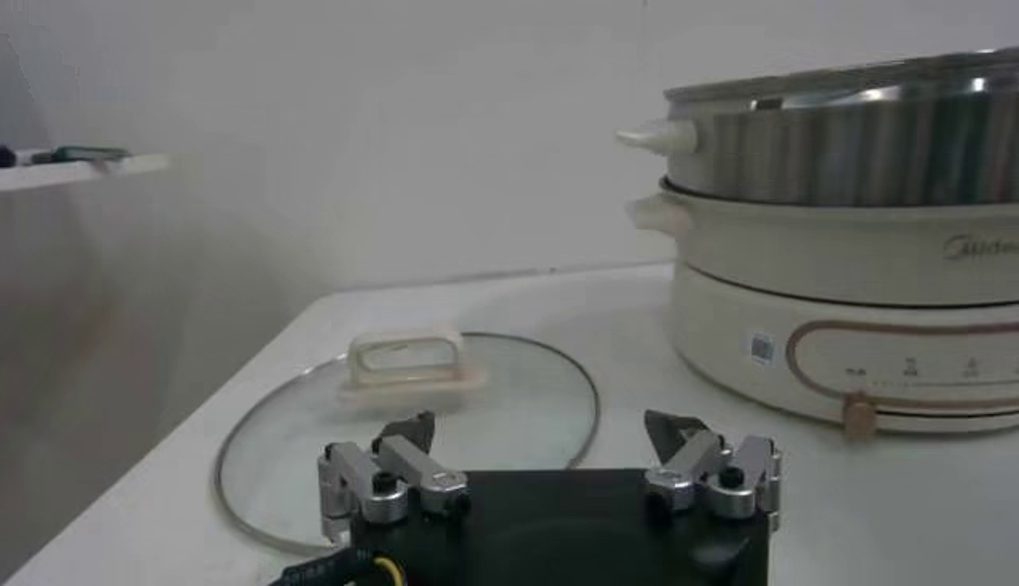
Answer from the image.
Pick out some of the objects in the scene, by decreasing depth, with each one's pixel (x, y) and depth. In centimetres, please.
- dark green object: [62, 153]; 49.5 cm
- glass pot lid: [497, 402]; 42.0 cm
- white electric cooker: [847, 239]; 29.2 cm
- stainless steel steamer pot: [927, 131]; 26.0 cm

